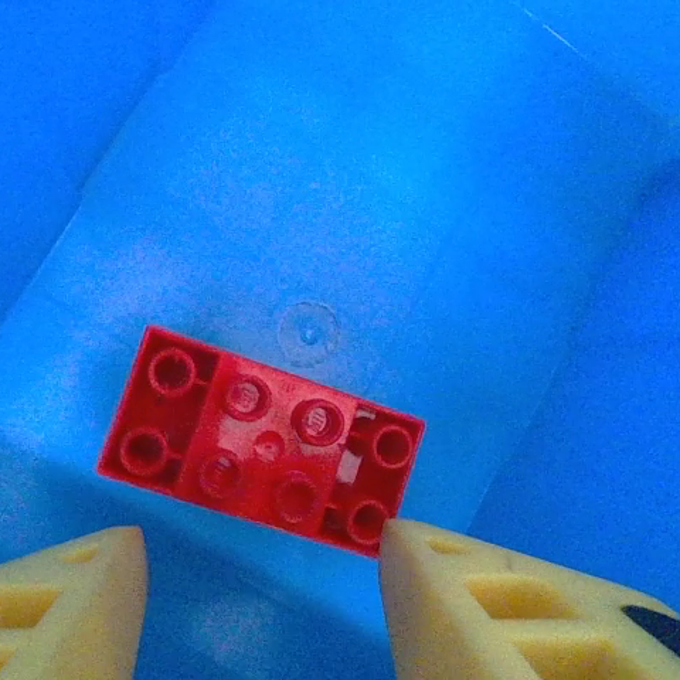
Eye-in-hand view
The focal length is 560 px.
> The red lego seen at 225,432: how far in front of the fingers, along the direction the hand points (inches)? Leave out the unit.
1.0
